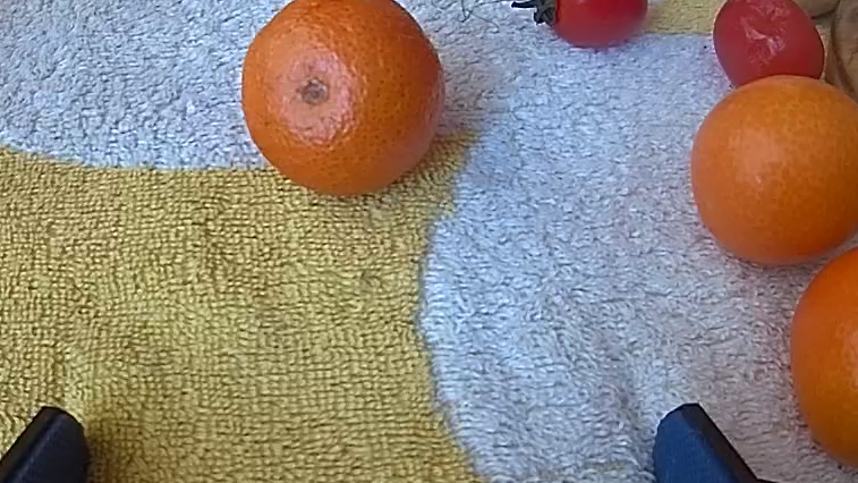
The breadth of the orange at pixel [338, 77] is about 3.7 cm.
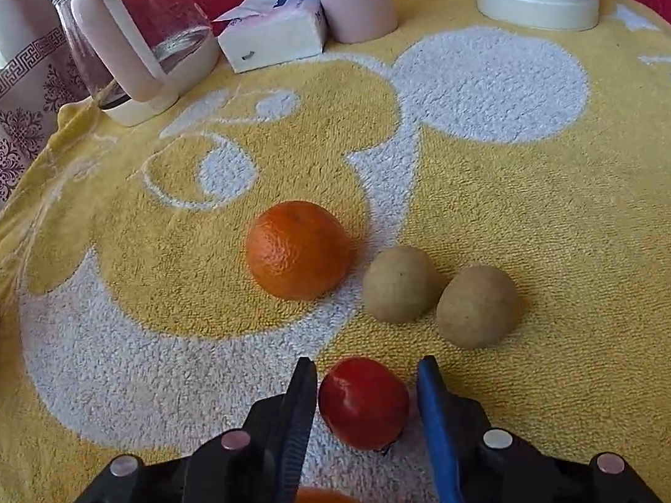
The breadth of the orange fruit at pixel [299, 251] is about 3.8 cm.
